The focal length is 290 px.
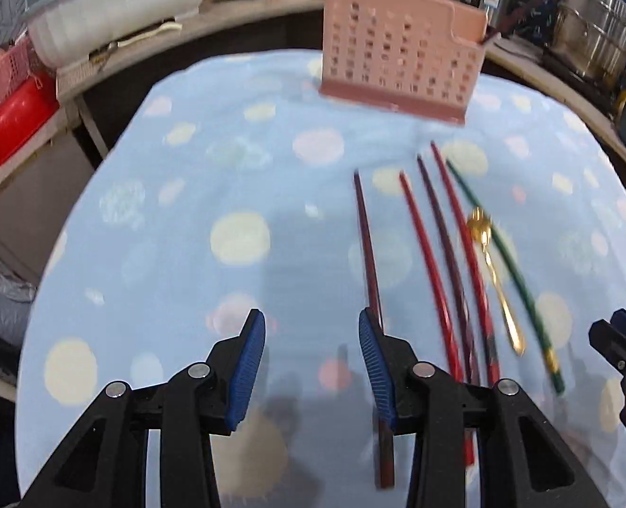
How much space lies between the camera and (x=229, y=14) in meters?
0.416

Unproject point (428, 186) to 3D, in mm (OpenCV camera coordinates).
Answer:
(103, -59, 240)

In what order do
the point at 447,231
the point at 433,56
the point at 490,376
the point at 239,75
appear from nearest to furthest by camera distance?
the point at 490,376 < the point at 447,231 < the point at 433,56 < the point at 239,75

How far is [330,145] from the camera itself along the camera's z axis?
0.858 ft

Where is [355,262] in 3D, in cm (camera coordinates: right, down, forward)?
(2.9, 0.6, 20.2)

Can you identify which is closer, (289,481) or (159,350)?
(289,481)

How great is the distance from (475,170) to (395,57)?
147mm

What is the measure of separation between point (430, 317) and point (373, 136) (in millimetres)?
185

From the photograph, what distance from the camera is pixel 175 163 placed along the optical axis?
0.250 meters

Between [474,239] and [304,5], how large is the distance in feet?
1.982

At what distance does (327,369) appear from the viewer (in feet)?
0.540

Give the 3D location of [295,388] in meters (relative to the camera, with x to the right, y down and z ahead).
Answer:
(-0.010, 0.079, 0.158)

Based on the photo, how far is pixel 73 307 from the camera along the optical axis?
172 mm

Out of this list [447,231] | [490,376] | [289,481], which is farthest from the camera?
[447,231]

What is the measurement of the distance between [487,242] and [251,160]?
0.217 metres

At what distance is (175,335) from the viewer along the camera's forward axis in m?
0.171

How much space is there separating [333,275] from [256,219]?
0.073 metres

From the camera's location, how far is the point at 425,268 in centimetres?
20.0

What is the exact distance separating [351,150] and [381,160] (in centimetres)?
3.0

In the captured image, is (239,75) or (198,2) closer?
(239,75)

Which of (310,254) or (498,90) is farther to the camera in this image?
(498,90)

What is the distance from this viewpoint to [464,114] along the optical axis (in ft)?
0.942

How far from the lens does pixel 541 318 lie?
17.6cm
